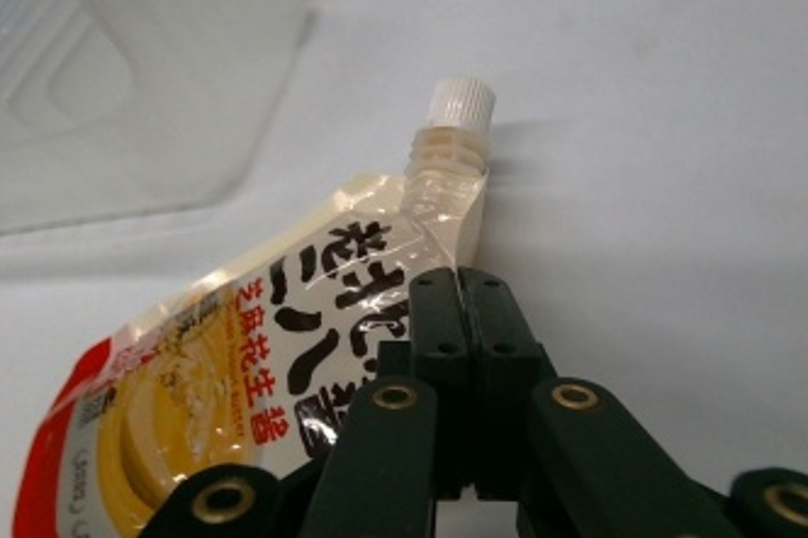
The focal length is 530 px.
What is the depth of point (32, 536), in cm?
13.7
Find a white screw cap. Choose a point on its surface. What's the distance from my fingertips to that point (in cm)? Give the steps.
Where the fingertips would meet: pixel (449, 322), depth ≈ 11.2 cm
White screw cap: pixel (463, 98), depth ≈ 13.4 cm
Ahead = object depth − fingertip depth = 13.4 − 11.2 = 2.2 cm
Right of the fingertips ≈ 0.5 cm
Down from the fingertips ≈ -5.6 cm
Distance = √(ahead² + right² + down²) = √(2.2² + 0.5² + (-5.6)²) = 6.0 cm
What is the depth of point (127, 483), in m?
0.127
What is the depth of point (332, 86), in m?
0.215
